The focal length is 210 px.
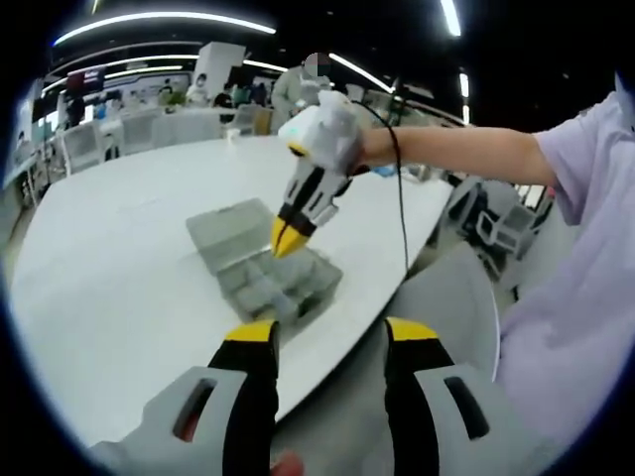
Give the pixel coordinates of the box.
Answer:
[268, 273]

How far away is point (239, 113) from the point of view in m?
2.411

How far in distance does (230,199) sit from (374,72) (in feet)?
17.327

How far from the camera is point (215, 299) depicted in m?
0.281

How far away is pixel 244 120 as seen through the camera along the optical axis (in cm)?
254.0

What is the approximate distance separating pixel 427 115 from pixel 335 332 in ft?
18.600

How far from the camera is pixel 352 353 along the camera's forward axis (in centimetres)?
27.7

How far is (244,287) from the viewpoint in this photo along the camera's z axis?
0.274 metres

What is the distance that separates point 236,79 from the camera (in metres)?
2.789

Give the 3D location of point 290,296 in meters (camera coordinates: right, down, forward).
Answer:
(-0.049, 0.086, 0.274)

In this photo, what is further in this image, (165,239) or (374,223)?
(374,223)

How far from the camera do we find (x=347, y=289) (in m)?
0.373

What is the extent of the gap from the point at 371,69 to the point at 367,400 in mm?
5608

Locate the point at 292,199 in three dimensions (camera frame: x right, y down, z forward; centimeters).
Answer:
(-4.4, -4.2, 26.9)

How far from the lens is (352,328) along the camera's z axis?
0.304 meters

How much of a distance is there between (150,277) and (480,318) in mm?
494

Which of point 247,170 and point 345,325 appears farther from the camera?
point 247,170

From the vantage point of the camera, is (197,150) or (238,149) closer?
(197,150)
